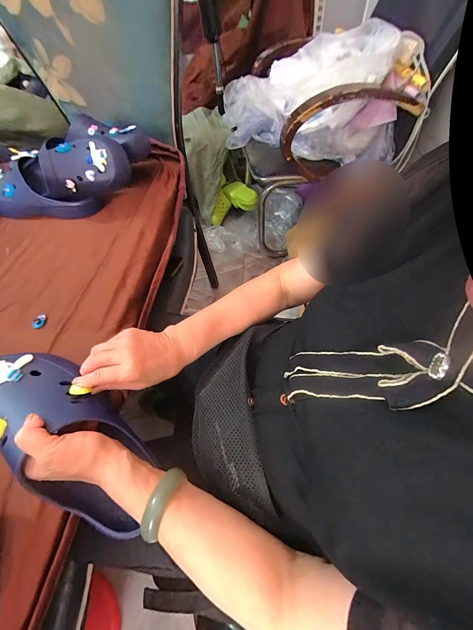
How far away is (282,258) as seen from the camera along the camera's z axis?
52.57 inches

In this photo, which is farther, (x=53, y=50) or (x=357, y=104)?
(x=357, y=104)

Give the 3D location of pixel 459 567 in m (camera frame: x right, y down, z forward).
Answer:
(0.117, 0.133, 0.140)

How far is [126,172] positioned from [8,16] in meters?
0.466

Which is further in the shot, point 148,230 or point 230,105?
point 230,105

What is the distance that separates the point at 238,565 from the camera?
23.2cm

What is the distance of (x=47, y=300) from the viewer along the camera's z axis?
474mm

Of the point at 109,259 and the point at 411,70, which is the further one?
the point at 411,70

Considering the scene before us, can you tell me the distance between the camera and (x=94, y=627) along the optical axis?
64.6 centimetres

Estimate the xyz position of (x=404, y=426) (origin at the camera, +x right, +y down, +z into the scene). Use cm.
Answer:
(11.0, 7.4, 17.5)

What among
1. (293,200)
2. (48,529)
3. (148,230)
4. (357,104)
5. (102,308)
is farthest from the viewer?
(293,200)

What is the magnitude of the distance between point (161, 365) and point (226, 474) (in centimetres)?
14.5

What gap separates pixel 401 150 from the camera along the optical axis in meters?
0.956

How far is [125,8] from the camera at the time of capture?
22.81 inches

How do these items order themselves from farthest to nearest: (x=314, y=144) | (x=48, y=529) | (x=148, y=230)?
1. (x=314, y=144)
2. (x=148, y=230)
3. (x=48, y=529)

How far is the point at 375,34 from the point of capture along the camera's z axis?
86.9 cm

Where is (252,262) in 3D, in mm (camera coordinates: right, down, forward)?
(80, -261, 1319)

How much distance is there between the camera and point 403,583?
0.156 m

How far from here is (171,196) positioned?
0.644 m

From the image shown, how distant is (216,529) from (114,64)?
1008 mm

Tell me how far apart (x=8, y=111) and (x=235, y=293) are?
1.134 metres

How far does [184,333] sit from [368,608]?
293 millimetres

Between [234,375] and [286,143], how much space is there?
803 millimetres
